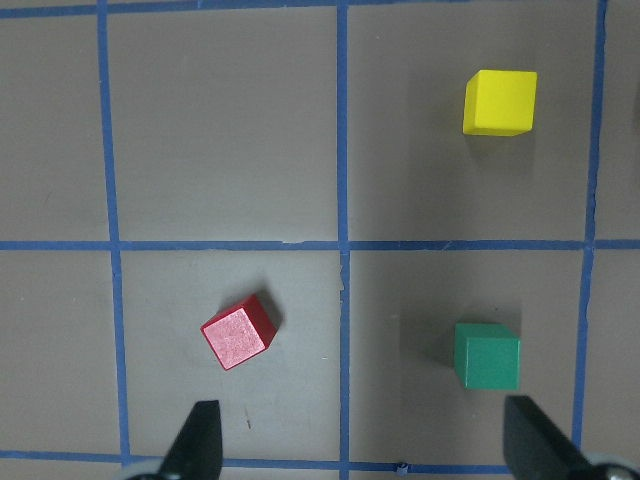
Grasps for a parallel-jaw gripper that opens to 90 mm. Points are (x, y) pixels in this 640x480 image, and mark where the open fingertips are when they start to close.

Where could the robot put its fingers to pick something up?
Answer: [[230, 285], [260, 365]]

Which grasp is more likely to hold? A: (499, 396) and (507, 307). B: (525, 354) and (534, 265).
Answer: A

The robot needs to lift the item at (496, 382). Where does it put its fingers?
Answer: [[467, 391], [511, 315]]

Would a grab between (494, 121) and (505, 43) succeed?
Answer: No

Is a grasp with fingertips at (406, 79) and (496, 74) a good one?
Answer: No

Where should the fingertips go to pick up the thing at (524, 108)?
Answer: [[462, 75], [526, 137]]

